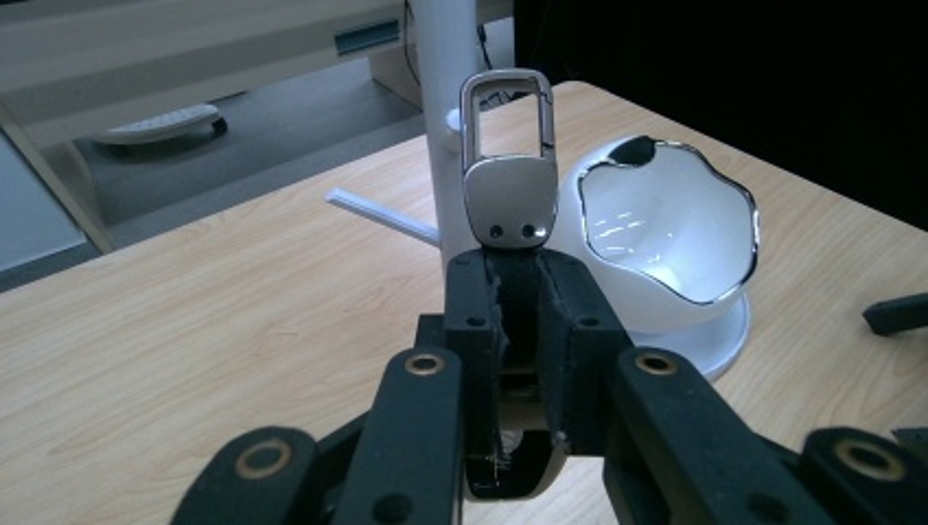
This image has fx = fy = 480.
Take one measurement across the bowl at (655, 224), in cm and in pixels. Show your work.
Actual size ≈ 12.2 cm
Opposite edges: (588, 156), (730, 305)
Size in pixels = √((730 - 588)² + (305 - 156)²) = 206 px
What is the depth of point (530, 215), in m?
0.108
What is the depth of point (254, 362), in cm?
33.1
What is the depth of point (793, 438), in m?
0.282
